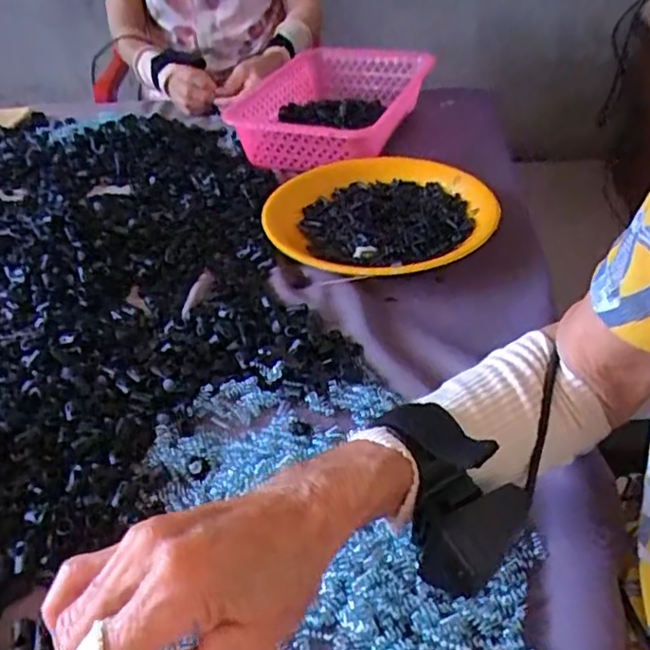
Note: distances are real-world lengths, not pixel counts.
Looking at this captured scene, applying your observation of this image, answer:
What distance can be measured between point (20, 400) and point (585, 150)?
1552mm

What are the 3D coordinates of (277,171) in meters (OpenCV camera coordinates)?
(-0.062, -0.199, 0.808)

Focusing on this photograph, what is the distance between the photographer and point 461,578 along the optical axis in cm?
29.3

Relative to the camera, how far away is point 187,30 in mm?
1158

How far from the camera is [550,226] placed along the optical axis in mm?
1668

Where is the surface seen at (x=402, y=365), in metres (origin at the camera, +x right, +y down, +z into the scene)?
(0.066, 0.035, 0.535)

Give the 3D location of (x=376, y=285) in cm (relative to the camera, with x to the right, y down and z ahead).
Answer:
(4.9, -3.7, 59.1)

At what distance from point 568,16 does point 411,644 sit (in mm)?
1579

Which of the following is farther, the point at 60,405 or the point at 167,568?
the point at 60,405

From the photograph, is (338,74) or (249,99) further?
(338,74)

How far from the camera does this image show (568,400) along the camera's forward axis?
36.2 cm

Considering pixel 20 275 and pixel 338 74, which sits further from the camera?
pixel 338 74

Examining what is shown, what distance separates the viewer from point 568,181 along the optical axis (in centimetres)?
163.1

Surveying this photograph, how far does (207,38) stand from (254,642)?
112.1 centimetres

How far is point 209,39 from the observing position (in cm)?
113.3

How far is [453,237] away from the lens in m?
0.644

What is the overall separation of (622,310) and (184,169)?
63.8 cm

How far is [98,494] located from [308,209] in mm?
399

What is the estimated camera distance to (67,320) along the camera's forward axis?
1.854 ft

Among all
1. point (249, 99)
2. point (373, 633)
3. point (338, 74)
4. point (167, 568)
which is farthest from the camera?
point (338, 74)

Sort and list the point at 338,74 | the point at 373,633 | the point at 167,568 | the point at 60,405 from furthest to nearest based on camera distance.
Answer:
the point at 338,74
the point at 60,405
the point at 373,633
the point at 167,568

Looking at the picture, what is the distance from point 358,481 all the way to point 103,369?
1.033 ft

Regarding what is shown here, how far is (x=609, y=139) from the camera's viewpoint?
1.632m
